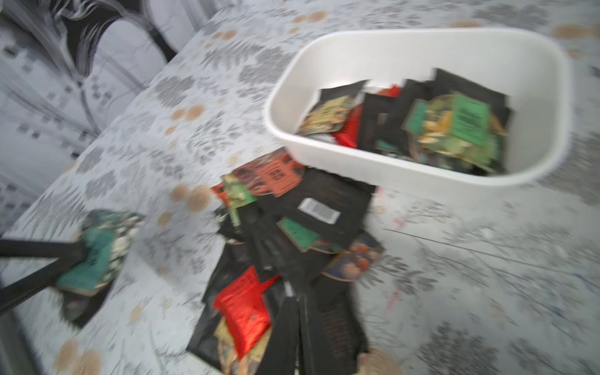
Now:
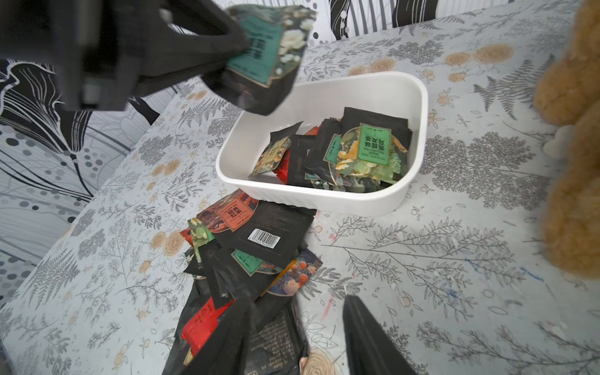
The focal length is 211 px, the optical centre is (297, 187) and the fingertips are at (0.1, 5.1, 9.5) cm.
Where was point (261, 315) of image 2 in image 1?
[315, 298]
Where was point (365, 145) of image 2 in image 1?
[459, 119]
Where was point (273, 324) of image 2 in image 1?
[327, 310]
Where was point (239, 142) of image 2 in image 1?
[289, 91]
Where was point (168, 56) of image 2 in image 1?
out of view
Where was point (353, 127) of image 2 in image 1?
[443, 94]
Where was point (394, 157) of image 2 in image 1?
[490, 139]
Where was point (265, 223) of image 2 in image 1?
[318, 193]
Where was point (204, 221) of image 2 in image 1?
[242, 179]
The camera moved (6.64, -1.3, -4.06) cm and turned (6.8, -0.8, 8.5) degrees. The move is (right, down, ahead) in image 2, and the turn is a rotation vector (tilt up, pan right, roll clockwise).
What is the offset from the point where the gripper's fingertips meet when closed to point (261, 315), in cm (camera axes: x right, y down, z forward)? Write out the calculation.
Same point in image 1: (315, 298)
Lens distortion: small
Corrected for the turn = (315, 298) rotated by (-6.8, 0.8, -8.5) degrees = (339, 328)
Shift in x = 339 - 261 = 78 px
Pixels from centre = 339 - 297 = 42 px
Depth = (focal length · move right - pixels from centre · move ahead) / shift = (211 · 6.64 - 42 · (-4.06)) / 78 = (1401.04 - (-170.52)) / 78 = 1571.56 / 78 = 20.1 cm
Right of the camera ≈ -3.4 cm
Down from the camera ≈ 11.4 cm
From the fingertips = (right, down, depth) - fingertips = (-3.4, 11.4, 20.1) - (0.1, 5.1, 9.5) = (-3.5, 6.3, 10.6) cm
Would the fingertips close on that exact spot? no
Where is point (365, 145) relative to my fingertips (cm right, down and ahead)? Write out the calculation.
Same point in image 1: (459, 119)
Lens distortion: small
Corrected for the turn = (459, 119) rotated by (-6.8, 0.8, -8.5) degrees = (448, 123)
Shift in x = 448 - 365 = 83 px
Pixels from centre = 448 - 297 = 151 px
Depth = (focal length · move right - pixels from centre · move ahead) / shift = (211 · 6.64 - 151 · (-4.06)) / 83 = (1401.04 - (-613.06)) / 83 = 2014.1 / 83 = 24.3 cm
Right of the camera ≈ 7.9 cm
Down from the camera ≈ -4.5 cm
From the fingertips = (right, down, depth) - fingertips = (7.9, -4.5, 24.3) - (0.1, 5.1, 9.5) = (7.8, -9.6, 14.8) cm
Would the fingertips close on that exact spot? no
